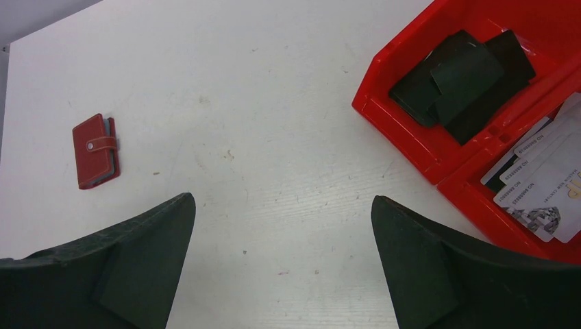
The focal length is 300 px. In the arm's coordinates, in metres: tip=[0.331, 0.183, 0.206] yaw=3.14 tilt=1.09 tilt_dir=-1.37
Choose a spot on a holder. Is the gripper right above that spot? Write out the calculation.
Holder: at (96, 151)
Spot straight below the gripper: (348, 210)
Gap right in the picture ~ -0.388 m
Gap up in the picture ~ 0.094 m
Picture right, in the arm's axes = (cos(yaw), sin(yaw)) = (cos(3.14), sin(3.14)) = (-1.000, 0.002)
Picture up, in the arm's axes = (-sin(yaw), cos(yaw)) = (-0.002, -1.000)
Move = gap right * picture right + gap up * picture up = -0.388 * (-1.000, 0.002) + 0.094 * (-0.002, -1.000) = (0.388, -0.095) m
Goal = tip + move = (0.331, 0.183) + (0.388, -0.095) = (0.719, 0.088) m
Distance to move = sqrt(0.388**2 + (-0.095)**2) = 0.399 m
Lined up (within 0.02 m)? 0.399 >= 0.02, so no
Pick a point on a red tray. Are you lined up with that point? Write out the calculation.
Red tray: at (401, 133)
Spot straight below the gripper: (348, 210)
Gap right in the picture ~ 0.061 m
Gap up in the picture ~ 0.073 m
Picture right, in the arm's axes = (cos(yaw), sin(yaw)) = (cos(3.14), sin(3.14)) = (-1.000, 0.002)
Picture up, in the arm's axes = (-sin(yaw), cos(yaw)) = (-0.002, -1.000)
Move = gap right * picture right + gap up * picture up = 0.061 * (-1.000, 0.002) + 0.073 * (-0.002, -1.000) = (-0.061, -0.073) m
Goal = tip + move = (0.331, 0.183) + (-0.061, -0.073) = (0.270, 0.110) m
Distance to move = sqrt((-0.061)**2 + (-0.073)**2) = 0.095 m
Lined up (within 0.02 m)? 0.095 >= 0.02, so no
